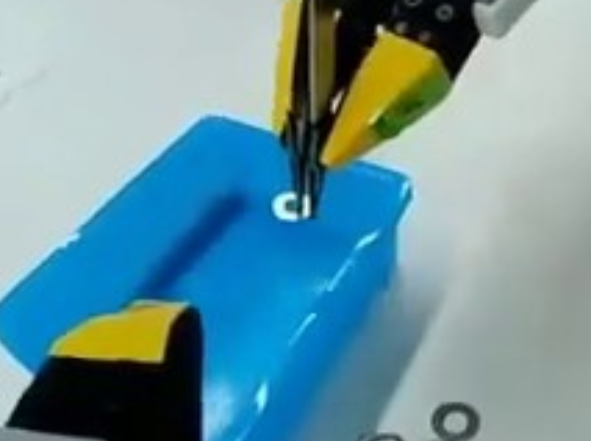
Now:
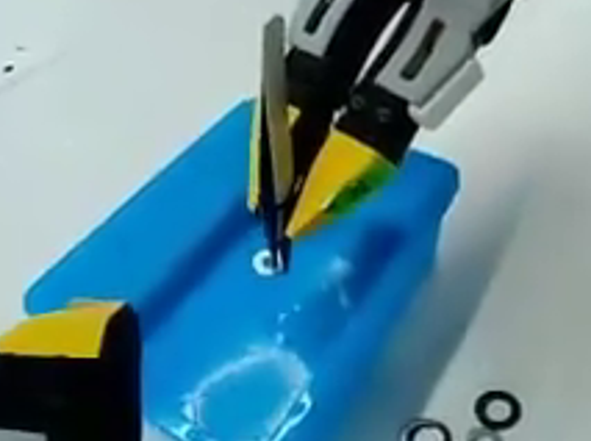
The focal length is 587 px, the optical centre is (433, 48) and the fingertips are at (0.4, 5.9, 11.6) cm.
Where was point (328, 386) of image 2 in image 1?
[285, 397]
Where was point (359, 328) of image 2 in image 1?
[317, 336]
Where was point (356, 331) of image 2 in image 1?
[315, 339]
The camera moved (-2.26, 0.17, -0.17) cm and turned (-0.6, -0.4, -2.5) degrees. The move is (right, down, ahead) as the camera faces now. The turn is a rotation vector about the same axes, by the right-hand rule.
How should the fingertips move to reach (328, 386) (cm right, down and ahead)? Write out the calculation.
In image 1: (285, 397)
Lens distortion: too large to triangulate
Depth: about 17.5 cm
Right of the camera: about -3.6 cm
Down from the camera: about 11.6 cm
Offset = (right, down, depth) - fingertips = (-3.6, 11.6, 17.5) - (0.4, 5.9, 11.6) = (-4.0, 5.7, 5.9) cm
If I closed now, would that point be between the fingertips? no
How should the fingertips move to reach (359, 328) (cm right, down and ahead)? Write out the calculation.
In image 1: (317, 336)
Lens distortion: too large to triangulate
Depth: about 19.5 cm
Right of the camera: about -2.7 cm
Down from the camera: about 10.2 cm
Offset = (right, down, depth) - fingertips = (-2.7, 10.2, 19.5) - (0.4, 5.9, 11.6) = (-3.1, 4.3, 7.9) cm
If I closed now, would that point be between the fingertips? no
